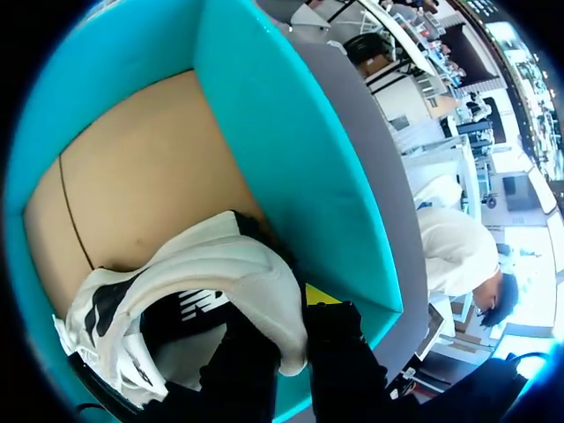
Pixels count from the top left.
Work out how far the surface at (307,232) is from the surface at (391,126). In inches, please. 81.5 inches
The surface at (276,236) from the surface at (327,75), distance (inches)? 11.2 inches
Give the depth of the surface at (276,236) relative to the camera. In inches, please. 7.8 inches
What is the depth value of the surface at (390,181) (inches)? 12.4 inches
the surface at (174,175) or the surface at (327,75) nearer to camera the surface at (174,175)
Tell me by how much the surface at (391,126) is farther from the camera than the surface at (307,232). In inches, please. 58.8 inches
